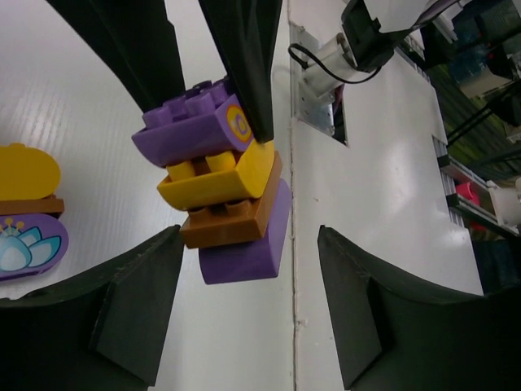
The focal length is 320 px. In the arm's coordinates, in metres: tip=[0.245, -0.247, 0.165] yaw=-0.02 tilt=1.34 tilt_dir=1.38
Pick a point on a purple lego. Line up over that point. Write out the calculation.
Purple lego: pixel (203, 122)
Where the gripper would land: (249, 235)
Offset right in the picture ≈ -0.046 m
Offset up in the picture ≈ 0.017 m
Picture right, in the arm's axes = (cos(yaw), sin(yaw)) = (cos(-0.02), sin(-0.02)) = (1.000, -0.020)
Picture up, in the arm's axes = (-sin(yaw), cos(yaw)) = (0.020, 1.000)
Move = offset right × picture right + offset up × picture up = -0.046 × (1.000, -0.020) + 0.017 × (0.020, 1.000) = (-0.046, 0.018) m
Goal = tip + move = (0.245, -0.247) + (-0.046, 0.018) = (0.199, -0.229) m
Distance to move = √((-0.046)² + 0.018²) = 0.049 m
Lined up before moving (within 0.02 m)? 0.049 ≥ 0.02, so no
